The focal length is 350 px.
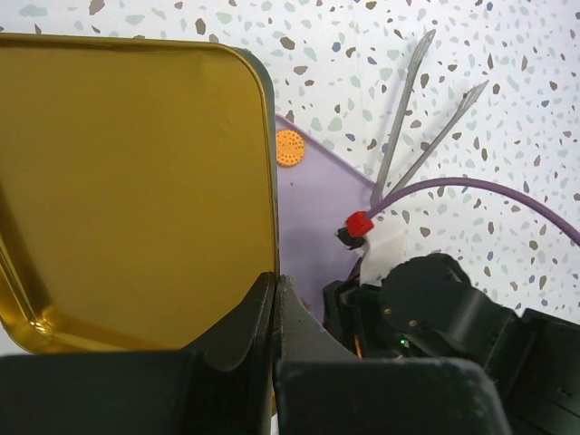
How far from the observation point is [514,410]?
222 mm

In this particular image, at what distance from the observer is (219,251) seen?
0.17 meters

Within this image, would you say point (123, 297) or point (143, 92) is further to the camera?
point (123, 297)

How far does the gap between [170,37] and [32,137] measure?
30.7 centimetres

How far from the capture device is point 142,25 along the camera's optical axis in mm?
413

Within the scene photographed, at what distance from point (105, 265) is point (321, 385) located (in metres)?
0.20

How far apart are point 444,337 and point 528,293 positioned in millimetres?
491

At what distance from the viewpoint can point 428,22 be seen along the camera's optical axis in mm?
534

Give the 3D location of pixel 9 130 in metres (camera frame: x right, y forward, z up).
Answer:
(-0.143, 0.174, 0.045)

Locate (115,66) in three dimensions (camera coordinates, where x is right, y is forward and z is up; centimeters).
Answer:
(-7.7, 14.9, 6.5)

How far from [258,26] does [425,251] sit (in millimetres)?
392

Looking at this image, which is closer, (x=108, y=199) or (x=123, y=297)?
(x=108, y=199)

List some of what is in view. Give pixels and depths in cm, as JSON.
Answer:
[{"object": "gold lid", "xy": [136, 181], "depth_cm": 16.8}]

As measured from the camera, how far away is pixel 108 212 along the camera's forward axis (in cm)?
18.0

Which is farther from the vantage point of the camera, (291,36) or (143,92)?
(291,36)

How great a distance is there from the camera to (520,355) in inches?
9.35

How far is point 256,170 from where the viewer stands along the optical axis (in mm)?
150

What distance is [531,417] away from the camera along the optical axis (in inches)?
8.39
